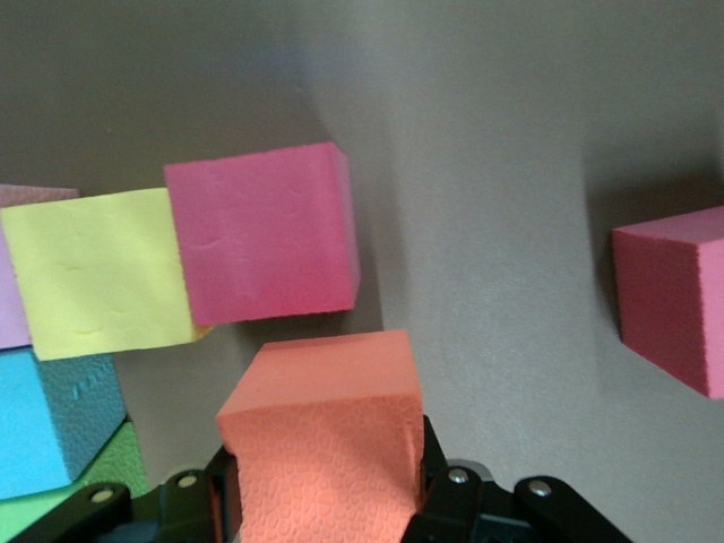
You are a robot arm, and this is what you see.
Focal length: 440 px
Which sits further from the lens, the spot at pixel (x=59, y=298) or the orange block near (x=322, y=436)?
the spot at pixel (x=59, y=298)
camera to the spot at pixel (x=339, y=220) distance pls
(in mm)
around 154 mm
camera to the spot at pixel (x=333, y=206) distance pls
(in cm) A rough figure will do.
around 15 cm
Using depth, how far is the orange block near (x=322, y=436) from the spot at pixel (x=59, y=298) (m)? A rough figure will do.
around 0.11 m
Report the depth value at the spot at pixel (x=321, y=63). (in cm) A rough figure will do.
around 20 cm
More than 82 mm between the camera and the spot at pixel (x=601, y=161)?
yes
